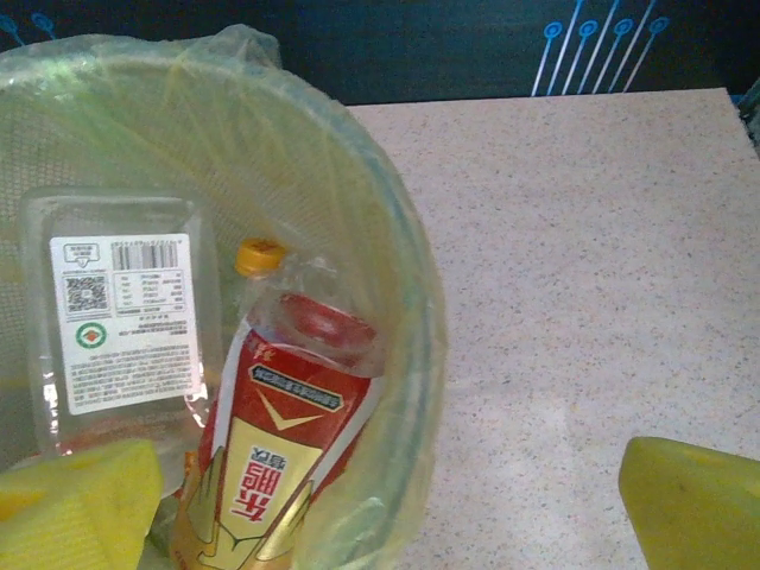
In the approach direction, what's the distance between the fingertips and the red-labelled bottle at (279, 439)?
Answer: 7.3cm more.
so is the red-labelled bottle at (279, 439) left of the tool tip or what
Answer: yes
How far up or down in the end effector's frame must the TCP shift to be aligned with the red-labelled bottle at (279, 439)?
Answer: Go 6.5cm down.
